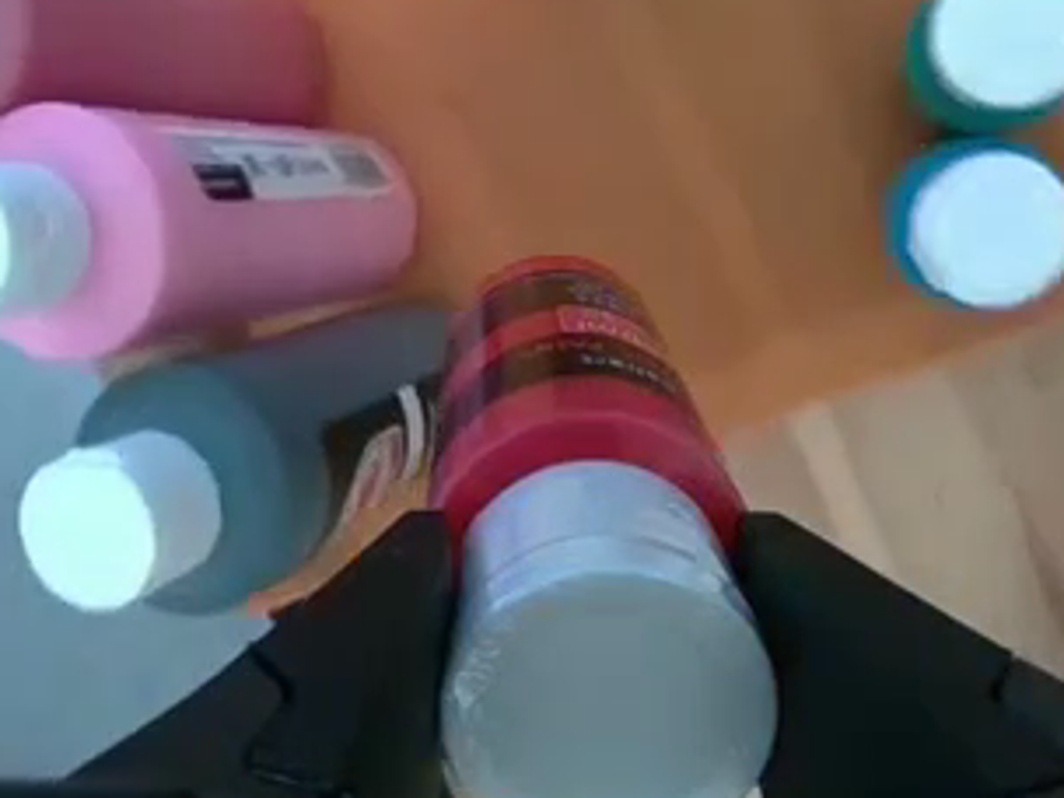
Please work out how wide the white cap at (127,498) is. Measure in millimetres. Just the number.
34
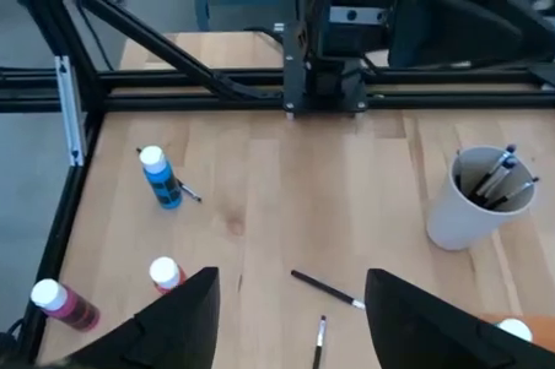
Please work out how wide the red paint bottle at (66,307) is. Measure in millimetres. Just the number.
32
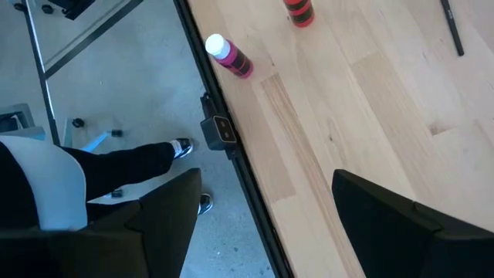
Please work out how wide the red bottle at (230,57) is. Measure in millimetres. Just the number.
30
